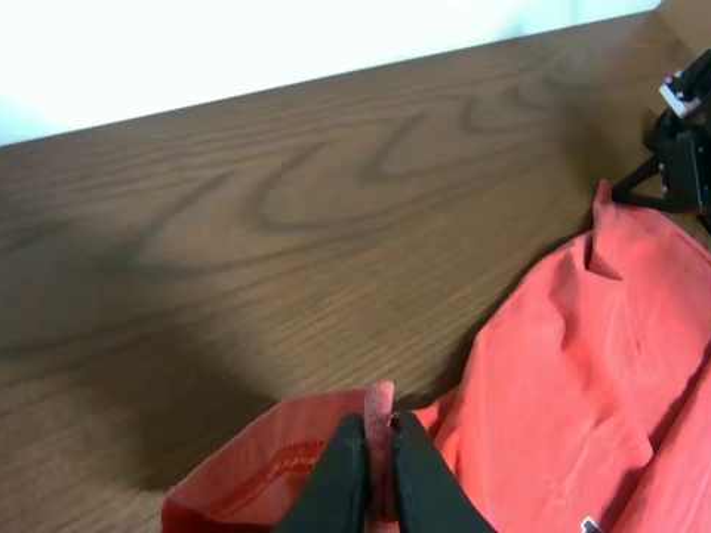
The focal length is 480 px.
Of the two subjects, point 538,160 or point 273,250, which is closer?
point 273,250

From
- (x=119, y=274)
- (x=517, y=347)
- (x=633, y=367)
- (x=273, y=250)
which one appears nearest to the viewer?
(x=119, y=274)

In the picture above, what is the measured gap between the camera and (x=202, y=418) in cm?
27.5

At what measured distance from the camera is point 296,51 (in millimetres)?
383

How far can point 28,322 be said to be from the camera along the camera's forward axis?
26.9 centimetres

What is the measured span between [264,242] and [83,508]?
18.2 centimetres

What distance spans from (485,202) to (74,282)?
32.5cm

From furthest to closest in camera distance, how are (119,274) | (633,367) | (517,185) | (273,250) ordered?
(517,185) → (633,367) → (273,250) → (119,274)

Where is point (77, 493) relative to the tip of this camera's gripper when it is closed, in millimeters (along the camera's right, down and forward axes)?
(-140, 78, 146)

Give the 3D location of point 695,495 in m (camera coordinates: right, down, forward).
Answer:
(0.266, 0.179, 0.358)

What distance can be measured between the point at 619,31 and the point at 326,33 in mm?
557

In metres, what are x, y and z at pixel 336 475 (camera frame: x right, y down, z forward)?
(-0.003, 0.029, 0.067)

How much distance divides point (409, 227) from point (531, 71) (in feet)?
1.029

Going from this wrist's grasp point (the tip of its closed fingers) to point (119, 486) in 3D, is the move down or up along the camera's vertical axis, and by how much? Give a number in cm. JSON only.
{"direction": "down", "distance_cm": 7.8}

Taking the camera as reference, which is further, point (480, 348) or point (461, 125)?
point (461, 125)

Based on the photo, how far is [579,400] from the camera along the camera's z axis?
36.8cm

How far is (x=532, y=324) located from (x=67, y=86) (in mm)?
363

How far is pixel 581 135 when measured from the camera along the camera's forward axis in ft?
1.768

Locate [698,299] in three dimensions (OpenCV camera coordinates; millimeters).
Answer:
(352, 34, 473)

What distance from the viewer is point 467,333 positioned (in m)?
0.361

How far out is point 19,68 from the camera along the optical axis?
266 mm

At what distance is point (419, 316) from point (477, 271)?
0.239ft

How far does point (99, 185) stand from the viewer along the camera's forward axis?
0.319 metres

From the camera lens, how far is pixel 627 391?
1.262ft

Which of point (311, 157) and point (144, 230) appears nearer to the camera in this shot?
point (144, 230)

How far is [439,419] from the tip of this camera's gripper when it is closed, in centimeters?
23.7

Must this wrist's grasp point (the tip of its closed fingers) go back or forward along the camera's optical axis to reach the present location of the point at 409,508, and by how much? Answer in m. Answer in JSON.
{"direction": "back", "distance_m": 0.036}
